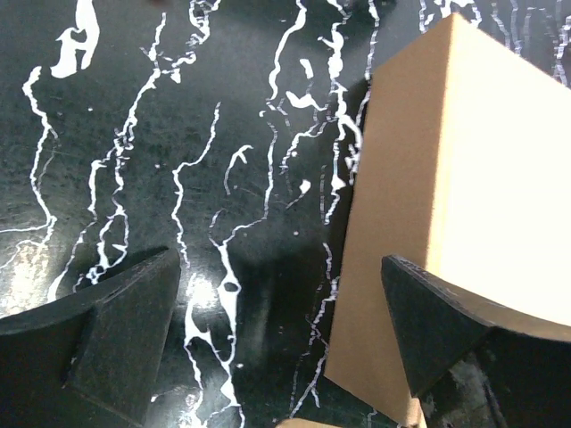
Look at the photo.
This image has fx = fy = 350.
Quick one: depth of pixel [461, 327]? approx. 8.6 cm
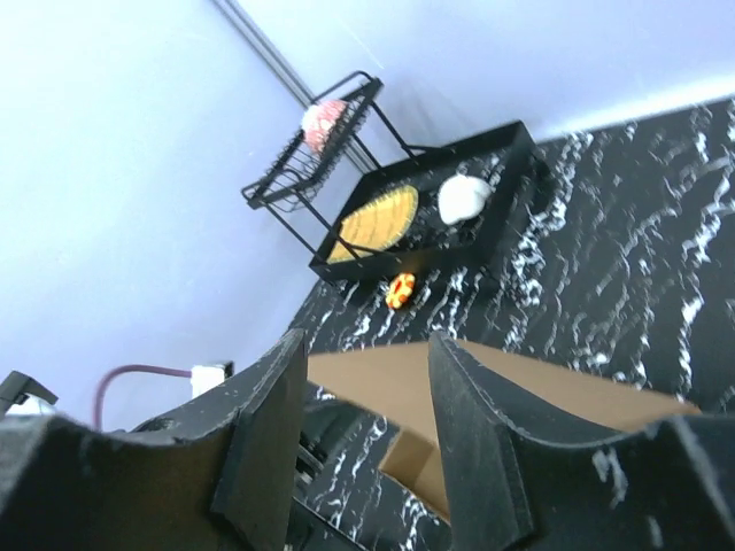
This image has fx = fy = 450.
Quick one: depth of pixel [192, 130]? approx. 86.2 cm
